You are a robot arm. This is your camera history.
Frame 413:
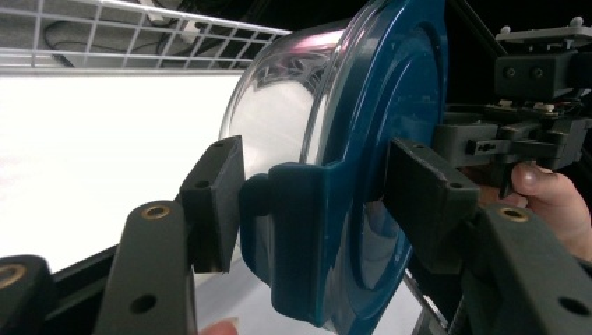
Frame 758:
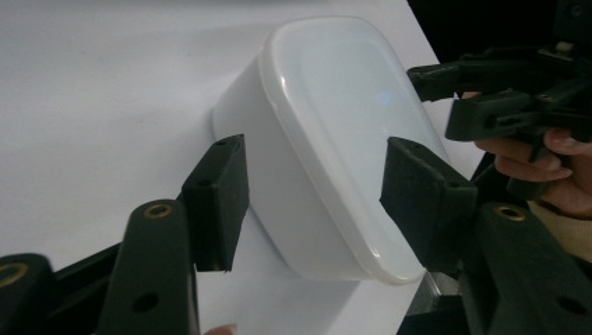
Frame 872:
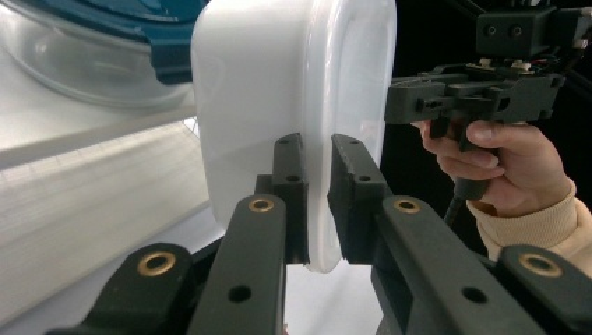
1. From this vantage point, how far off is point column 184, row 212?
It's 0.395 m away.
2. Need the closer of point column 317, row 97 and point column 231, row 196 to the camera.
Pretty sure it's point column 317, row 97.
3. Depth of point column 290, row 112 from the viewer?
The camera is 0.126 m from point column 290, row 112.
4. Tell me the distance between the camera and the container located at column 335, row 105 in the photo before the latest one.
About 0.125 m.
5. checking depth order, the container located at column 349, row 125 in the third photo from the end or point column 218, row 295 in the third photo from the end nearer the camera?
The container located at column 349, row 125 in the third photo from the end is in front.
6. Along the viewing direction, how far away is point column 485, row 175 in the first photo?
0.242 m or so.
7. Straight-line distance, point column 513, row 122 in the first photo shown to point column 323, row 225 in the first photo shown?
Best guess: 0.199 m.
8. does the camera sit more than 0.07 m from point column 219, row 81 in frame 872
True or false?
True
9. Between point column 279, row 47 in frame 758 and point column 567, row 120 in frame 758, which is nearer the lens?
point column 279, row 47 in frame 758
